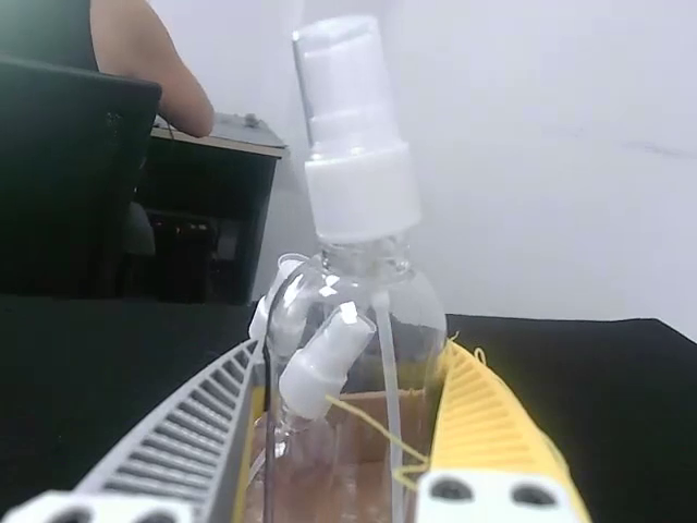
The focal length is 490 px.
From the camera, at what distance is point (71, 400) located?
31.5cm

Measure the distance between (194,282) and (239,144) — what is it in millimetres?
493

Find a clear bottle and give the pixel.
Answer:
(410,316)

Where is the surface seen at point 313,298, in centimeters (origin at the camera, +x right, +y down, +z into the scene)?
(-0.5, 0.9, 10.6)

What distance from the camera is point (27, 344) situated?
35.8 centimetres

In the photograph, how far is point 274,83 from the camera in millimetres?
1726

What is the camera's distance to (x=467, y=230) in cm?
110.8

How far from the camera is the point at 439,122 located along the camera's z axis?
1.174 metres

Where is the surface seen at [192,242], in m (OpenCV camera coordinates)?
(-0.465, -0.043, 1.602)

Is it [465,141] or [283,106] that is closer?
[465,141]

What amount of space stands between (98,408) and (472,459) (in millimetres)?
290

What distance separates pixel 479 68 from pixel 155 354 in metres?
0.950

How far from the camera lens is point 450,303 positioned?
46.27 inches

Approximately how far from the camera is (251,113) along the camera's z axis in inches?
69.39

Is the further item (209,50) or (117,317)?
(209,50)

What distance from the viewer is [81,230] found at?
632 mm

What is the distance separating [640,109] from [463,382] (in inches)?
32.23
